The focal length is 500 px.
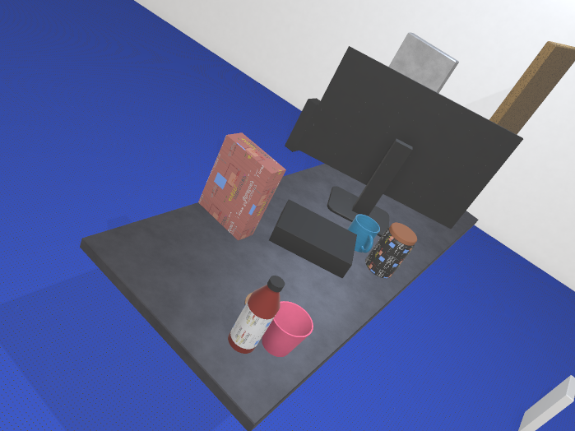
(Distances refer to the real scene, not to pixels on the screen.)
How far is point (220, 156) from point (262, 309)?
0.463 meters

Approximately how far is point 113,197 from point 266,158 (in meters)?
1.647

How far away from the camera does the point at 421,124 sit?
4.863ft

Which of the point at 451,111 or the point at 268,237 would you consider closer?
the point at 268,237

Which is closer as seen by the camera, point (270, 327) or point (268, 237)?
point (270, 327)

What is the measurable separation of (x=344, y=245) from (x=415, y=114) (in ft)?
1.467

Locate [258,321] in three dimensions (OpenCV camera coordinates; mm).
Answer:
(-54, 198, 933)

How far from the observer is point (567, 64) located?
232.7 cm

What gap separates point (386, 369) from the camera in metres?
2.483

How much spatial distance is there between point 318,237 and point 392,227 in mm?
205

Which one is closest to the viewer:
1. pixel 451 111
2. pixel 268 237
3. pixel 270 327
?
pixel 270 327

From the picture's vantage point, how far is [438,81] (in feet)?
7.259

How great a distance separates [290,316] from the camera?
104.8 centimetres

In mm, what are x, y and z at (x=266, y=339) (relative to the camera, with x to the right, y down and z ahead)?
(-42, 251, 1007)

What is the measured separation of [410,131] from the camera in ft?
4.914

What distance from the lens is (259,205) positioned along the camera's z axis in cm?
121.8

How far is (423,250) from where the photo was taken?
1.651 m

